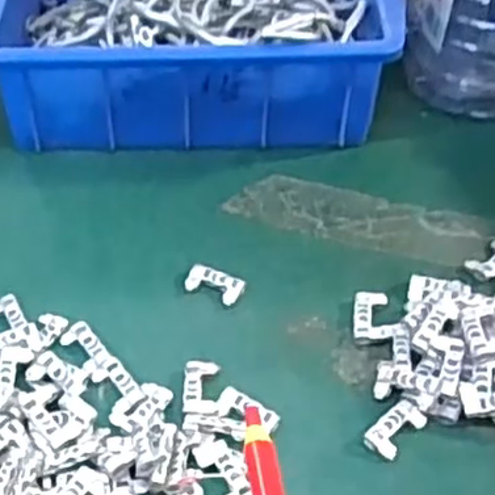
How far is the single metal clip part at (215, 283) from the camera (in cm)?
44.3
